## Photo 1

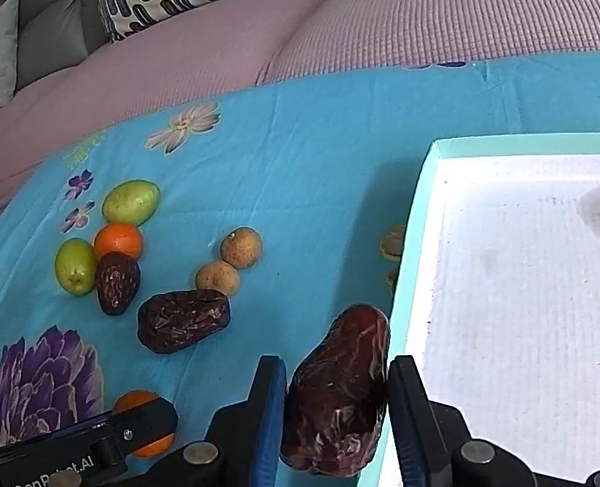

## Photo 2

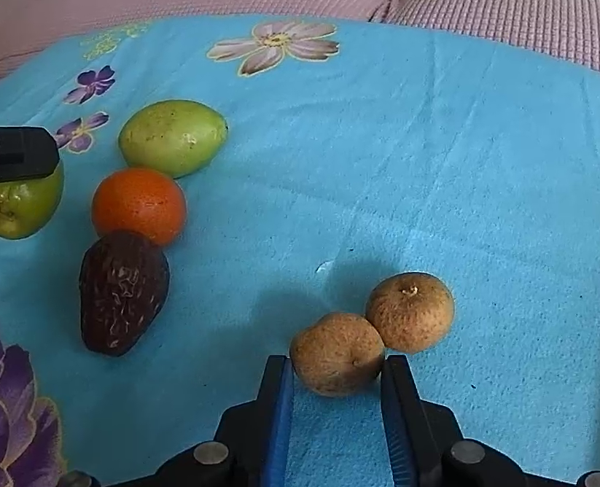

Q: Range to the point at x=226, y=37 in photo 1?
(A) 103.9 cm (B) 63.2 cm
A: B
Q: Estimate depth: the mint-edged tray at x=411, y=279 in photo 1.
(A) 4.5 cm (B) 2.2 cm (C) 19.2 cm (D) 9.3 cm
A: C
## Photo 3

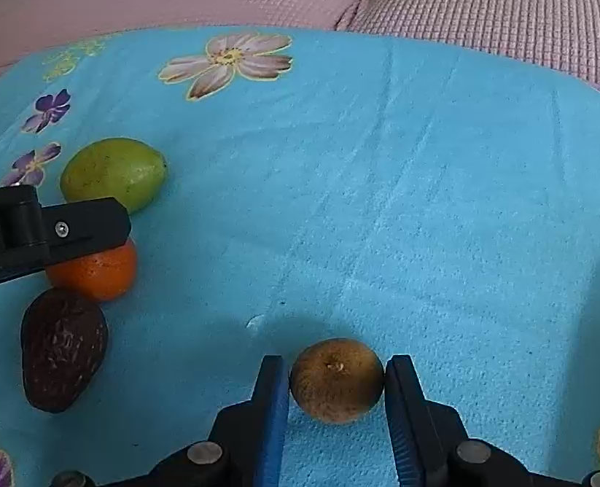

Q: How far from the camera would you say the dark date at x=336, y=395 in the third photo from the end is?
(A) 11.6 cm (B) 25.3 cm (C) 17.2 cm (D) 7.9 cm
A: A
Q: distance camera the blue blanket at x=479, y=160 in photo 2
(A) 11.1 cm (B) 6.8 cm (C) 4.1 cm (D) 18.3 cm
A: D
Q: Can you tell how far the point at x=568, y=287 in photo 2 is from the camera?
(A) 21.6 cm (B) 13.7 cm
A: B
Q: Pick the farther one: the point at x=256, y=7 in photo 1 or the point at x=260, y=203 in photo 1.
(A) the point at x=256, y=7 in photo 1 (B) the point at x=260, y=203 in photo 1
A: A
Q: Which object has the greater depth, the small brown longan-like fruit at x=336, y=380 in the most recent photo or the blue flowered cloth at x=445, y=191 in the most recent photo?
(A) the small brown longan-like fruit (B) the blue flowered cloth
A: B
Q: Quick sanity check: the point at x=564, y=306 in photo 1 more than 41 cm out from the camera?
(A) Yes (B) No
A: B
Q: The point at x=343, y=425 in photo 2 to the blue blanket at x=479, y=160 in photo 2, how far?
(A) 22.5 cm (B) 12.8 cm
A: B
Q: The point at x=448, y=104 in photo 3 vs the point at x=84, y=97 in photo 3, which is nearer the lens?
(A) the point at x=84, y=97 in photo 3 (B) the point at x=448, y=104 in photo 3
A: B
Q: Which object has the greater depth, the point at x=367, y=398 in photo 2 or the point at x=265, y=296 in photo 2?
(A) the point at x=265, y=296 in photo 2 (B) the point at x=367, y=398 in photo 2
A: A
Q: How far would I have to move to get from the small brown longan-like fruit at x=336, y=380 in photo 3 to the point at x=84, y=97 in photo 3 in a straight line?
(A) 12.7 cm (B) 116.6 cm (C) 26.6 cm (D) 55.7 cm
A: C
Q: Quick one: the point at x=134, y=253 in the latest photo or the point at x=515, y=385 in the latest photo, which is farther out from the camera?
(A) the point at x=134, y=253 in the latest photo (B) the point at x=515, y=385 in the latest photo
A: A
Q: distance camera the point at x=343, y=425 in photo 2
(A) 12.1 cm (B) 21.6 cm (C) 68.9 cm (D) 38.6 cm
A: A
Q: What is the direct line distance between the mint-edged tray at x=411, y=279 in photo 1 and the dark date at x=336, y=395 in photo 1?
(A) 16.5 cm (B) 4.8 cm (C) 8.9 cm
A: C
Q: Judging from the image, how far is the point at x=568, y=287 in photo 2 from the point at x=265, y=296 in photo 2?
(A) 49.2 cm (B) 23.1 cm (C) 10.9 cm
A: C
